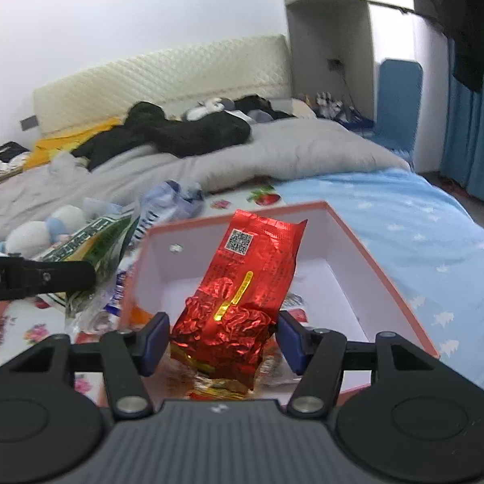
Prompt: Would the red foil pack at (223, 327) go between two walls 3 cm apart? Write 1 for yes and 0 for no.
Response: 0

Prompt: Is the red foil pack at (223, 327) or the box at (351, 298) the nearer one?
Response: The red foil pack

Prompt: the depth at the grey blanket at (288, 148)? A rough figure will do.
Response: 81 cm

